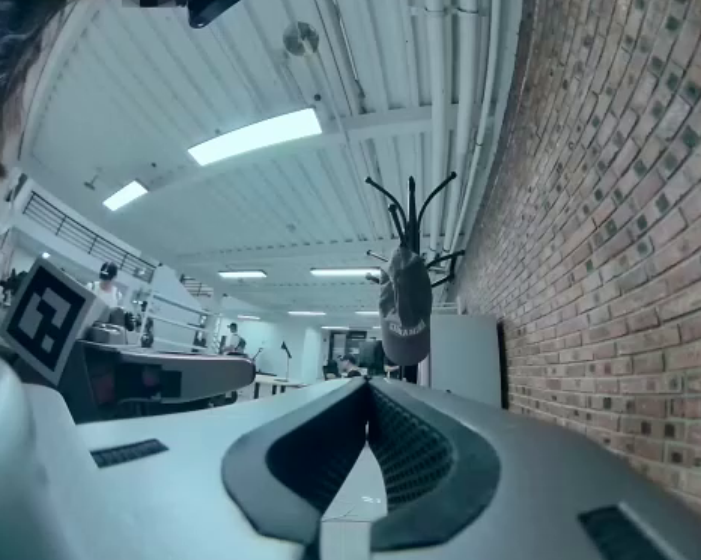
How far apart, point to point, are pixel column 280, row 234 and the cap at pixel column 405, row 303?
11.0 feet.
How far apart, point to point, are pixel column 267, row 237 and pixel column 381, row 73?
9.6 feet.
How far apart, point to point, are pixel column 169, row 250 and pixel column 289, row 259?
9.6 feet.
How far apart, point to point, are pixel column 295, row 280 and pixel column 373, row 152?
9.5 feet.
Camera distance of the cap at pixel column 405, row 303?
1.6 feet.
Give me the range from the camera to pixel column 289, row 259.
12.4 feet.
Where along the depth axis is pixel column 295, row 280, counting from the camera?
14.1 feet.
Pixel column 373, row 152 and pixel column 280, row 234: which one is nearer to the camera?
Pixel column 373, row 152.
